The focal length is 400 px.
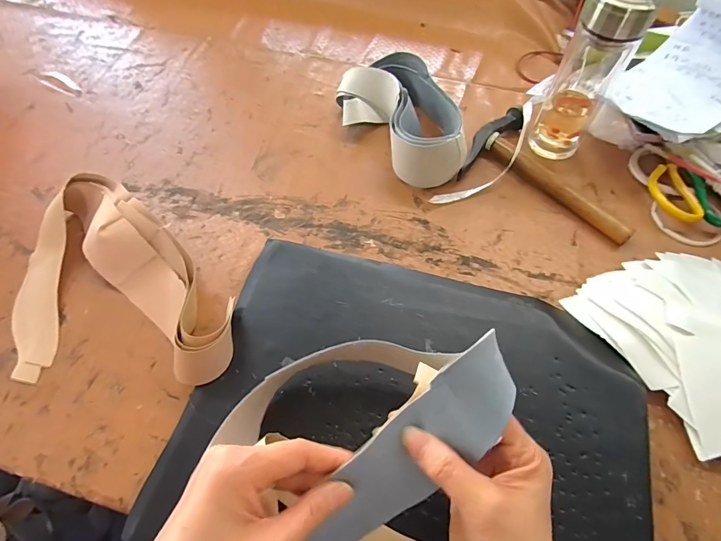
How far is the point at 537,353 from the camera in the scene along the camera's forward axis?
39.4 centimetres

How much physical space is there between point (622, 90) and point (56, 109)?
0.82 meters

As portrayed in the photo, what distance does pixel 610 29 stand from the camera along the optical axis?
16.91 inches

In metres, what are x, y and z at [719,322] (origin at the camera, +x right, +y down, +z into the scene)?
(0.360, 0.052, 0.395)

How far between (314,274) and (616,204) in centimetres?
40.5

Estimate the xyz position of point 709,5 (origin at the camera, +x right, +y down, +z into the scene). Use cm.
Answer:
(45.3, -34.4, 51.9)

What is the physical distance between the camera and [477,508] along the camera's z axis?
0.22 meters

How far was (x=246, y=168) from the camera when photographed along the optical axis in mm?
549

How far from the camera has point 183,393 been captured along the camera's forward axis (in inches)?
15.48

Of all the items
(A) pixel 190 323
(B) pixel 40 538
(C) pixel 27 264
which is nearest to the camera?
(A) pixel 190 323

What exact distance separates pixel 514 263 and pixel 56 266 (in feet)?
1.75

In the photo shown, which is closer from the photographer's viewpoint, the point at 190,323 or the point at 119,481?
the point at 119,481

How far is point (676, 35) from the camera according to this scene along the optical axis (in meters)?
0.55

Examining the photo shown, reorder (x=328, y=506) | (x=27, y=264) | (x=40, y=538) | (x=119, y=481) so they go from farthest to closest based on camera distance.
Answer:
1. (x=40, y=538)
2. (x=27, y=264)
3. (x=119, y=481)
4. (x=328, y=506)

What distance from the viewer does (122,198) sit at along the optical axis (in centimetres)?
47.0

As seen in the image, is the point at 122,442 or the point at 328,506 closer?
the point at 328,506

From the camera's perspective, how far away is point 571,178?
540mm

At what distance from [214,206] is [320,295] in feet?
0.67

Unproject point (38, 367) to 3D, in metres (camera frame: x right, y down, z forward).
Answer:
(-0.333, 0.101, 0.411)

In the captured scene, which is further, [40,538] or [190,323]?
[40,538]

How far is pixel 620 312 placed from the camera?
427 millimetres

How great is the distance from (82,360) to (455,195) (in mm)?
470

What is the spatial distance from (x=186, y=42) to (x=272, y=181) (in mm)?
373
